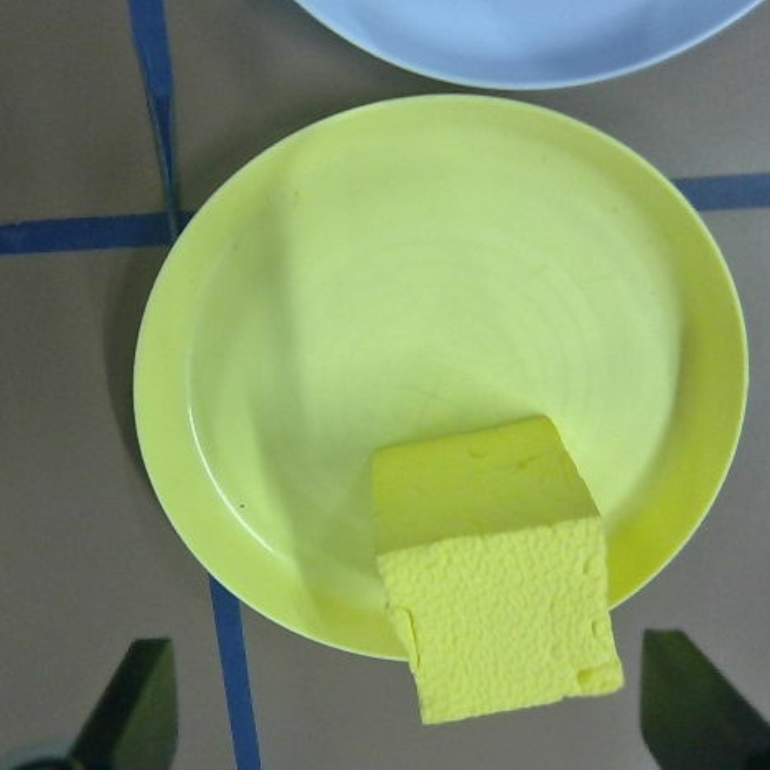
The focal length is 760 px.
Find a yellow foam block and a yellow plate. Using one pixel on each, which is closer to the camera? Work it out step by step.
Yellow foam block: pixel (497, 568), depth ≈ 20.1 cm
Yellow plate: pixel (441, 358), depth ≈ 25.0 cm
Comparison: 20.1 < 25.0
Closer: yellow foam block
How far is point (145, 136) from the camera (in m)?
0.233
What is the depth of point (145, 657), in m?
0.136
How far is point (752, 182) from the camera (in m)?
0.233
